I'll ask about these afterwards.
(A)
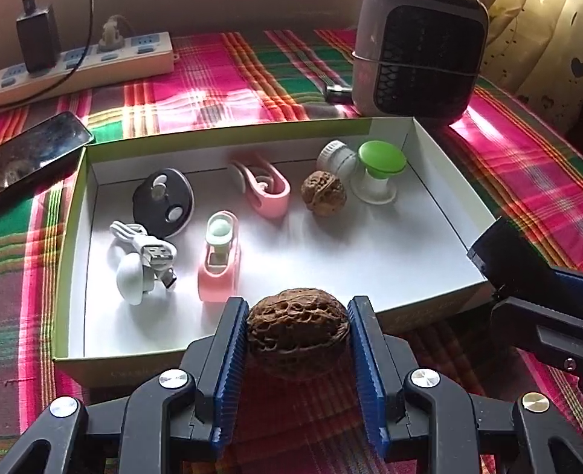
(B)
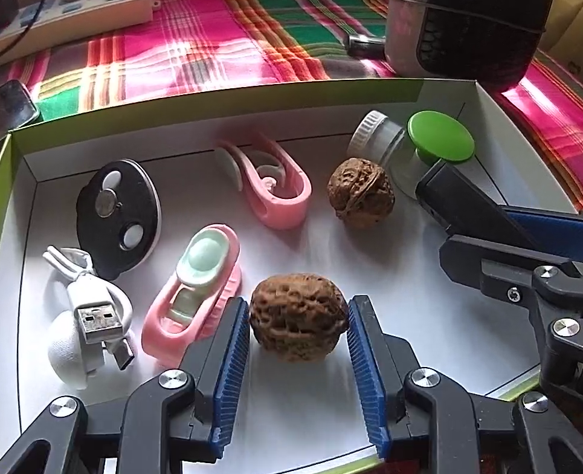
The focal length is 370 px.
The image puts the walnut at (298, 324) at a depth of 10.6 cm.
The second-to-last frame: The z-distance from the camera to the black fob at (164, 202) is 20.7 cm.
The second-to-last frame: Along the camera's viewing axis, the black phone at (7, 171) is 22.4 cm out.
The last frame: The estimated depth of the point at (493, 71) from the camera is 21.1 cm.
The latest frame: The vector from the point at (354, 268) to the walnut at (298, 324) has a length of 4.9 cm.
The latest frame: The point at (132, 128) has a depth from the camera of 14.8 cm.
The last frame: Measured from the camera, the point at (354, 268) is 14.8 cm away.
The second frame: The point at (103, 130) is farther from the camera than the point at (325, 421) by 3.0 cm.
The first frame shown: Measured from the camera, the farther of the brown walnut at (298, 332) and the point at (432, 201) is the point at (432, 201).
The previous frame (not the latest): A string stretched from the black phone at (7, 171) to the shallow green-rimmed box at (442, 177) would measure 32.8 cm.
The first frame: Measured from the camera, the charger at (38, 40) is 28.4 cm away.
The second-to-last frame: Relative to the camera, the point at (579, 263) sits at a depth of 23.3 cm.
